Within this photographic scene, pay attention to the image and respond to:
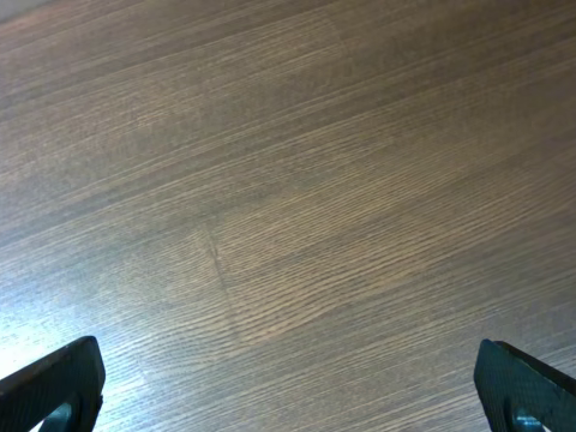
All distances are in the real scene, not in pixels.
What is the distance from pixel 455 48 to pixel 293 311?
0.262m

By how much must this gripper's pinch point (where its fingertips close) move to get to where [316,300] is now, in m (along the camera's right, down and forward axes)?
(0.018, 0.027, 0.189)

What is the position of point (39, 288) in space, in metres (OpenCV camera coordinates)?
(-0.195, 0.057, 0.308)

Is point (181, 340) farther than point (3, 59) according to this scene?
No

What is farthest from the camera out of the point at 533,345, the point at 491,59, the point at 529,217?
the point at 491,59

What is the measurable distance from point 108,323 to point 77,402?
232 mm

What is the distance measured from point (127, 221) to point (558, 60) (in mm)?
382

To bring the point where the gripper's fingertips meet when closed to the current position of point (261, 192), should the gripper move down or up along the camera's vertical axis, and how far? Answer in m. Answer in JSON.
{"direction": "up", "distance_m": 0.053}

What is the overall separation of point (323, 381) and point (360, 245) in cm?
10.0

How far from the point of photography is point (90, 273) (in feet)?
1.009

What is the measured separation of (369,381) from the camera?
265mm

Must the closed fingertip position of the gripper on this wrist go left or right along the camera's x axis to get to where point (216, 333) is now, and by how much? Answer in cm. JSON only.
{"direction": "left", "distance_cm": 5.4}

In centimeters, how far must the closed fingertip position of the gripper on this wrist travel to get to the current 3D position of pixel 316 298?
19.2

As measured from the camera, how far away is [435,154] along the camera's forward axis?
306 millimetres

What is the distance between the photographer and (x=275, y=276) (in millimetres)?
292

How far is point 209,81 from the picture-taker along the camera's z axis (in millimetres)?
347

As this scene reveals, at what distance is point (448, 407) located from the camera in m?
0.255

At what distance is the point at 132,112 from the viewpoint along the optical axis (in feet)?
1.135

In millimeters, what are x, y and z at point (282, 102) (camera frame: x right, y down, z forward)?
(-4, -97, 334)

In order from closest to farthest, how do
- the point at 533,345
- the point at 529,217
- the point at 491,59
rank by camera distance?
the point at 533,345 → the point at 529,217 → the point at 491,59

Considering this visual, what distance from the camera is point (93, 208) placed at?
32.3cm

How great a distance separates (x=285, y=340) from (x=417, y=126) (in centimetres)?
19.8

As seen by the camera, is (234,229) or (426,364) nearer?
(426,364)

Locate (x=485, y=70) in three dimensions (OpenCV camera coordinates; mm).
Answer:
(167, -124, 323)

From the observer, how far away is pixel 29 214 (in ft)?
1.076

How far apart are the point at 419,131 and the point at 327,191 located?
0.091 m

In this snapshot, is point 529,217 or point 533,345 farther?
point 529,217
